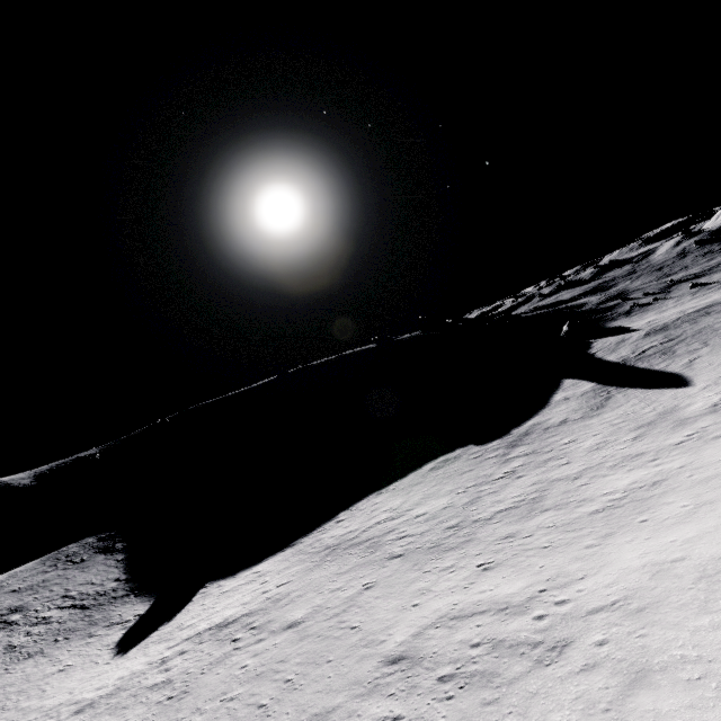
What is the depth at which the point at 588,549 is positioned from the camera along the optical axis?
1451 centimetres

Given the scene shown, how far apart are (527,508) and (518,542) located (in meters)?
3.81

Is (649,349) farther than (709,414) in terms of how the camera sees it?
Yes

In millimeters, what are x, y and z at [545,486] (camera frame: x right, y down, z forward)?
(11687, 7922, 22734)

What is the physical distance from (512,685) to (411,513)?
1817cm

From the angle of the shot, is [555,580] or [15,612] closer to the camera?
[555,580]

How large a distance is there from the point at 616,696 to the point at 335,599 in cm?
1426

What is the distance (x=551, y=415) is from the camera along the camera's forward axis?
3850cm

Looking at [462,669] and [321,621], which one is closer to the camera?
[462,669]

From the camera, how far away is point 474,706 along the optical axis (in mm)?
9742

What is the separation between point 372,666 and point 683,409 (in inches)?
1047

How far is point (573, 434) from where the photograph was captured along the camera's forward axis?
3067cm

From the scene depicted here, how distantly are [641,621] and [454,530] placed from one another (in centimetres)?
1237

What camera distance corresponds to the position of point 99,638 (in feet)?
97.7

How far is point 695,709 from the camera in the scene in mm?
7176

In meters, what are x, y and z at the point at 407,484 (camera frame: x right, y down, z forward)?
(4.63, 12.33, 35.72)

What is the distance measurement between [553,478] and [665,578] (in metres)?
13.0

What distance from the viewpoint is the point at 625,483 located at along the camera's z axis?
18781mm

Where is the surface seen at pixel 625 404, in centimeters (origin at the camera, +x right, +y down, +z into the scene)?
(2326, 390, 3161)

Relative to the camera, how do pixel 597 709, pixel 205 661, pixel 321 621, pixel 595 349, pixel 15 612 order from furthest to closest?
pixel 595 349, pixel 15 612, pixel 205 661, pixel 321 621, pixel 597 709

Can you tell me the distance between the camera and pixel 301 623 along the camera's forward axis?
60.4 feet

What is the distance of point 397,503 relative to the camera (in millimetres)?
32094

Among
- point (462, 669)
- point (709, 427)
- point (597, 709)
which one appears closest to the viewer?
point (597, 709)
